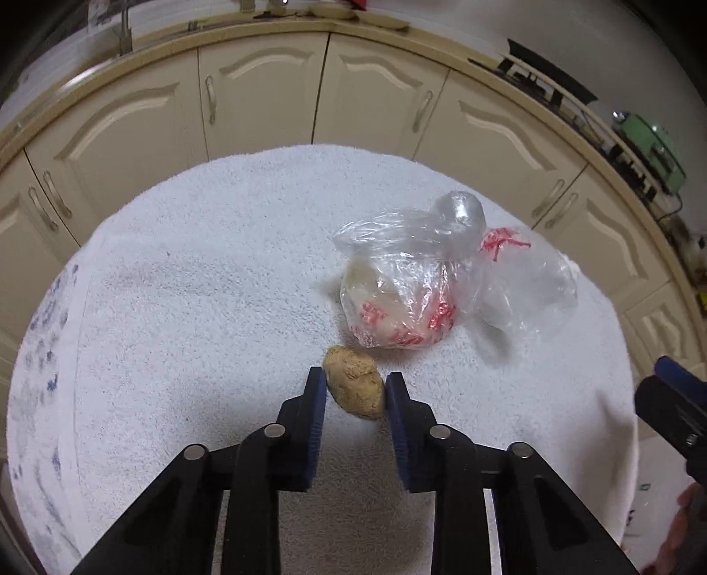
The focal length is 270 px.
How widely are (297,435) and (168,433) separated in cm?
9.3

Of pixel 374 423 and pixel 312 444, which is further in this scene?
pixel 374 423

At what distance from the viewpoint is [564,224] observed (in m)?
0.523

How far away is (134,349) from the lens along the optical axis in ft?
0.409

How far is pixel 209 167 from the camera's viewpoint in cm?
18.7

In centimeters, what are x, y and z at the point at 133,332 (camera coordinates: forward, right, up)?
(12.8, -13.5, -1.4)

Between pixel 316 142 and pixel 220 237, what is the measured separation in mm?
927

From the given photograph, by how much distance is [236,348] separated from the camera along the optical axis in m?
0.139

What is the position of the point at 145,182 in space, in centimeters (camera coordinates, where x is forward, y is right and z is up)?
(46.7, -50.3, 30.9)

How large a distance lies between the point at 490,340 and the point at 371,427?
0.323 ft

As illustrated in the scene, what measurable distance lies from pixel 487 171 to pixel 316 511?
759 mm

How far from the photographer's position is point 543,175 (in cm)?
48.5

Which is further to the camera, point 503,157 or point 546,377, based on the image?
point 503,157

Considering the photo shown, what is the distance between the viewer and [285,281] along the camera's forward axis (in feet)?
0.522

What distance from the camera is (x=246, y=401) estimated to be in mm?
128

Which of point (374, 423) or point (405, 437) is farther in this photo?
point (374, 423)

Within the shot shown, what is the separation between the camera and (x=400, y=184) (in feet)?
0.704
